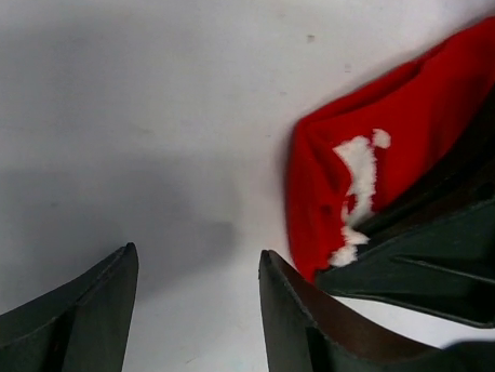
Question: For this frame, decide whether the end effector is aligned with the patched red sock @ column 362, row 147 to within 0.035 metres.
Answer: nope

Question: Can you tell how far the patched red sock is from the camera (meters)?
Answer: 0.180 metres

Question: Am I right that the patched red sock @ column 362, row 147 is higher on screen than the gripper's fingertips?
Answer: yep

